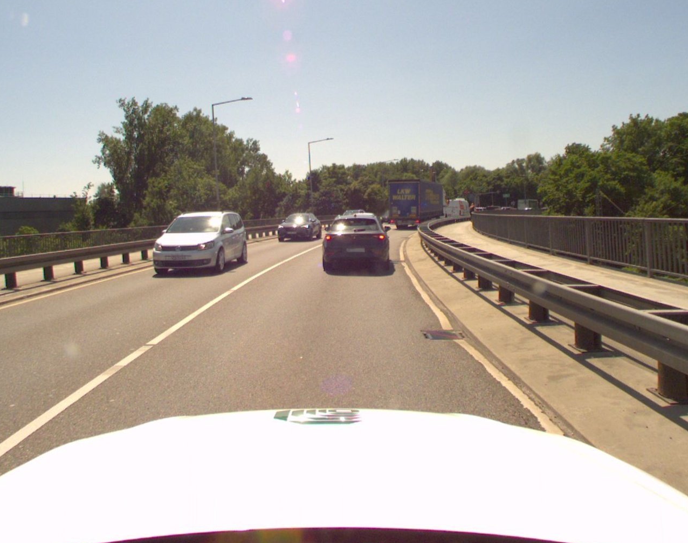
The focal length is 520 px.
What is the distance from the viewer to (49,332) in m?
6.85

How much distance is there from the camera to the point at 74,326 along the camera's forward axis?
23.4ft

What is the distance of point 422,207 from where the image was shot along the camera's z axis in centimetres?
4315

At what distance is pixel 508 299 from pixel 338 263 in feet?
19.0

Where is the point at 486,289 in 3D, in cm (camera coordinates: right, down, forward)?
(236, 27, 907)

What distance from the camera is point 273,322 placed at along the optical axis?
7.47 meters

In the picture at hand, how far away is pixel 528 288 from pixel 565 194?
261 feet

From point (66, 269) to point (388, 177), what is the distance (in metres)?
30.9

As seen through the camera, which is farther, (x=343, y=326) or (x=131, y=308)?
(x=131, y=308)

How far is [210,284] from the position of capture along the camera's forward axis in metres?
11.3

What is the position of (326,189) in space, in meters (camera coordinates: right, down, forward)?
(-2.75, -11.69, 73.86)

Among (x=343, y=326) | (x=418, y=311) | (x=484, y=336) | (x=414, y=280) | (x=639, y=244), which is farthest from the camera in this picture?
(x=414, y=280)

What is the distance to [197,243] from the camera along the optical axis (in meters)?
13.5

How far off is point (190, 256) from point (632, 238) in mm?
9844

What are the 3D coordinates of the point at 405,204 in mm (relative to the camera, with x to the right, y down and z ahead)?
(4835, -5420, 42217)

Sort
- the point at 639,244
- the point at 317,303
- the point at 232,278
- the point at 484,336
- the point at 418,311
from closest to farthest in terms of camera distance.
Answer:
the point at 484,336 → the point at 418,311 → the point at 317,303 → the point at 639,244 → the point at 232,278

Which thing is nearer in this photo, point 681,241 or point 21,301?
point 681,241

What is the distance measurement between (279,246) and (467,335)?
59.2ft

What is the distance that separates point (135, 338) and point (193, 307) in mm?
2002

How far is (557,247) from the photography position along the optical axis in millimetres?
13560

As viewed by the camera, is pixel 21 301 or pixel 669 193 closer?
pixel 21 301

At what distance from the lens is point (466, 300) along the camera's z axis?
27.4 ft

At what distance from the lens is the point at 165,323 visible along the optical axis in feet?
23.9
